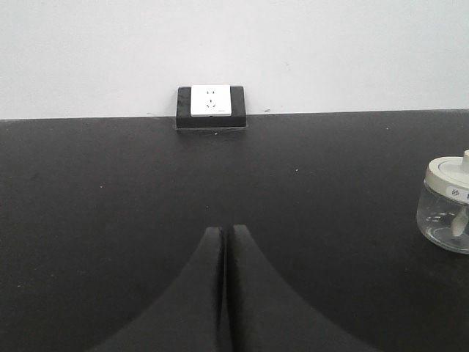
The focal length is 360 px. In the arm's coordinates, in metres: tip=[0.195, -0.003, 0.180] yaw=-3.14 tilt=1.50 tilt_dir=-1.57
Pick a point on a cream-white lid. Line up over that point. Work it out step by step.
Cream-white lid: pixel (447, 177)
Spot straight below the gripper: (227, 308)
Offset right in the image ≈ 0.215 m
Offset up in the image ≈ 0.210 m
Image right, in the arm's axes = (cos(yaw), sin(yaw)) = (cos(-3.14), sin(-3.14)) = (-1.000, -0.002)
Image up, in the arm's axes = (-sin(yaw), cos(yaw)) = (0.002, -1.000)
Move = offset right × image right + offset up × image up = 0.215 × (-1.000, -0.002) + 0.210 × (0.002, -1.000) = (-0.215, -0.210) m
New position = tip + move = (0.195, -0.003) + (-0.215, -0.210) = (-0.020, -0.213) m
Length of the move = √((-0.215)² + (-0.210)²) = 0.301 m
Already lined up (within 0.02 m)? 0.301 ≥ 0.02, so no
